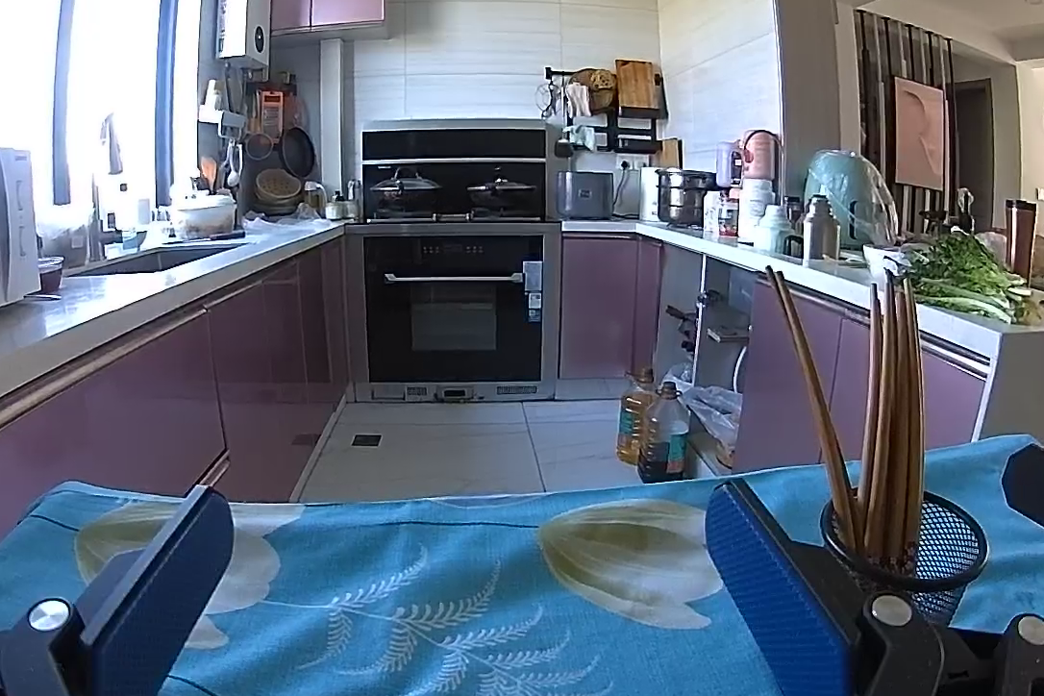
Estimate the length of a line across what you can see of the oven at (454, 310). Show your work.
Physical size ≈ 87.7 cm
Endpoints: (353, 310), (558, 310)
Size in pixels = 558 - 353 = 205 px
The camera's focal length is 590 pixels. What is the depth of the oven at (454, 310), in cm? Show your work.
Depth = focal length · physical size / size in pixels = 590 · 87.7 / 205 = 252.4 cm
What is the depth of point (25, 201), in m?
0.745
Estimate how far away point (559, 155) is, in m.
2.875
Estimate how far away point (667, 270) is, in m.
2.187
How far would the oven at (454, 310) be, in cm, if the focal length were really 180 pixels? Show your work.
Depth = focal length · physical size / size in pixels = 180 · 87.7 / 205 = 77.0 cm
